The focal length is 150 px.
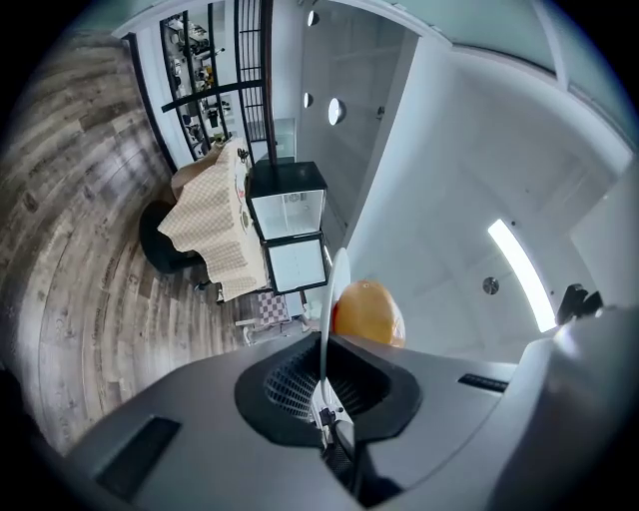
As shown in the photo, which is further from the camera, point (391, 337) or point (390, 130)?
point (390, 130)

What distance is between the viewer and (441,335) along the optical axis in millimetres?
2743

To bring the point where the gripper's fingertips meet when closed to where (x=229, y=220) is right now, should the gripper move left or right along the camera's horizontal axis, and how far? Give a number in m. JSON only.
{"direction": "left", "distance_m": 0.400}

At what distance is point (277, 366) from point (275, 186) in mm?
952

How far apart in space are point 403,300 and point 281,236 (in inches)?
155.69

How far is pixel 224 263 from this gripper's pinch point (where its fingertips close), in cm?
72.9

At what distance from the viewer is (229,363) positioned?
6.0 cm

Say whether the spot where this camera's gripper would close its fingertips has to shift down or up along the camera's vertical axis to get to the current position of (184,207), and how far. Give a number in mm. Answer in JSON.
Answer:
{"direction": "up", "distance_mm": 268}

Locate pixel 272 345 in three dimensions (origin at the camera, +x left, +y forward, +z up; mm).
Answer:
(30, 83, -55)

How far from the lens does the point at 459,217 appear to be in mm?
2067

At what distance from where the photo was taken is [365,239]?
3.20 meters

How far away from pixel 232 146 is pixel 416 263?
3892 mm

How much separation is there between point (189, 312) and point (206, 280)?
0.48 meters

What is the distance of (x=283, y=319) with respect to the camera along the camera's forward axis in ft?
6.75

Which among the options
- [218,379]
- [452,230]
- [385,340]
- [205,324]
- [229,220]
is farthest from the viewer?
[452,230]

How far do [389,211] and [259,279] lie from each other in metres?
2.54

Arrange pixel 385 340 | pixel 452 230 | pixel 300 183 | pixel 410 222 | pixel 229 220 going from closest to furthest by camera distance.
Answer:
pixel 385 340, pixel 229 220, pixel 300 183, pixel 452 230, pixel 410 222

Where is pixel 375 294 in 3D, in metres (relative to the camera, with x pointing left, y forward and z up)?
(-0.048, 0.125, -0.033)

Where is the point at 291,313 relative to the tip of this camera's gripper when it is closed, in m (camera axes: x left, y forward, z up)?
(0.475, 2.120, -0.831)

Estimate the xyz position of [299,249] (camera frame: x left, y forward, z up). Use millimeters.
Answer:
(174, 1174, 63)

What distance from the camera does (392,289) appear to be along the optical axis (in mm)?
4057

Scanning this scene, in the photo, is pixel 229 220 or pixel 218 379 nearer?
pixel 218 379

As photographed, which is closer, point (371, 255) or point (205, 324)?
point (205, 324)

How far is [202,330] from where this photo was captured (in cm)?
113.8

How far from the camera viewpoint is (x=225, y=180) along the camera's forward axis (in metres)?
0.55

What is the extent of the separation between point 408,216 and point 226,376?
345.9 centimetres

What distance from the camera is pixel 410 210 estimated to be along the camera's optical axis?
2659 mm
